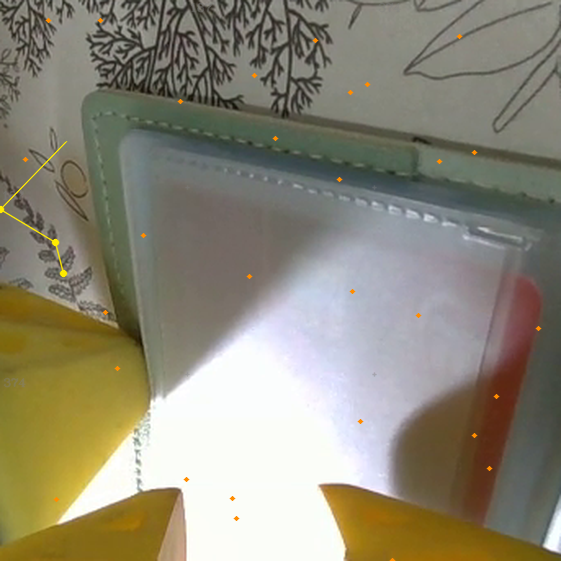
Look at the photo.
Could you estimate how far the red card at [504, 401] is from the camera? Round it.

3 inches

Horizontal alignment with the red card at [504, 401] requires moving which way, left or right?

right

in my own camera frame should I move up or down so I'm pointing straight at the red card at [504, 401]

up

